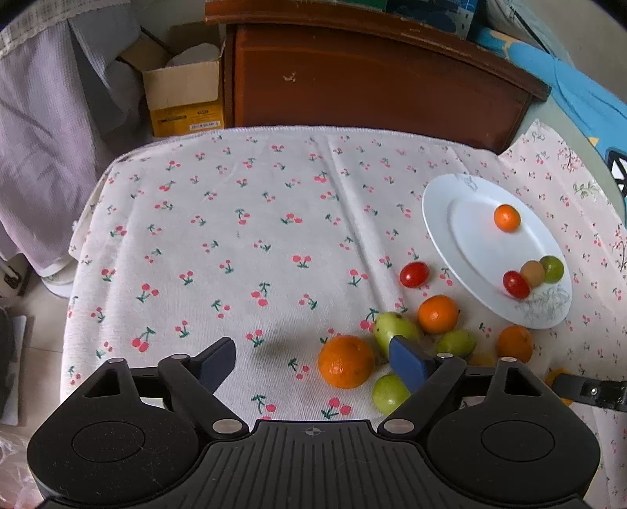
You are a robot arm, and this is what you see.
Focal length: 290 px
[request] how far is it the open cardboard box at (184, 98) to the big orange at (346, 361)
Measure in mm.
[reply] ~444mm
[request] How far away does the big orange at (346, 361) sit from the point where this was shot in mm?
[reply] ~153mm
[request] Does the dark wooden cabinet at (372, 78) lie beyond 200mm of the camera?
[reply] Yes
[request] Estimate the camera's range to the open cardboard box at (184, 98). Measure in mm.
[reply] ~367mm
